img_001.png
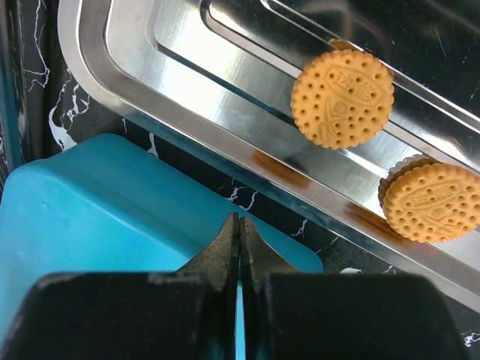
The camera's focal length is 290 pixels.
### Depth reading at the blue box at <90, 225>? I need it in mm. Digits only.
138

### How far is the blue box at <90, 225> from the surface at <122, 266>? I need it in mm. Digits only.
26

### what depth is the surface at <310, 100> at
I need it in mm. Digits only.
142

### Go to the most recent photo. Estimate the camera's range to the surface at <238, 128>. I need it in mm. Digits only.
168

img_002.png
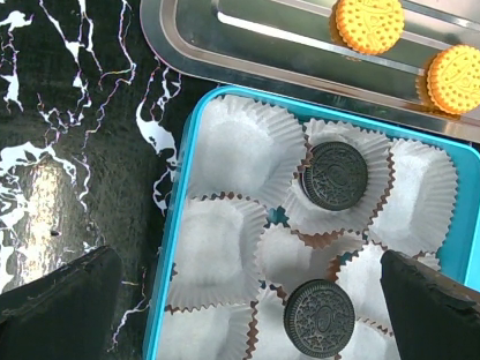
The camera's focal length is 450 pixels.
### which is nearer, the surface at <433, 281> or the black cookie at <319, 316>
surface at <433, 281>

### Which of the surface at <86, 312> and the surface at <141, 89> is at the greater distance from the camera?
surface at <141, 89>

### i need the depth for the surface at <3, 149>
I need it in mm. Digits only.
269

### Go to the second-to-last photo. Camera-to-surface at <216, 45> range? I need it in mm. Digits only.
151

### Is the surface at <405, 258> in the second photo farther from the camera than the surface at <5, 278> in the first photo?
no

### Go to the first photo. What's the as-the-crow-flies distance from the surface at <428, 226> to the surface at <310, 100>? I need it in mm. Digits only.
96

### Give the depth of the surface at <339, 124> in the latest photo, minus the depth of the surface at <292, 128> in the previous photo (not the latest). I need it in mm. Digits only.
121

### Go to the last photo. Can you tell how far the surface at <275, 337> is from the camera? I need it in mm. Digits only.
273

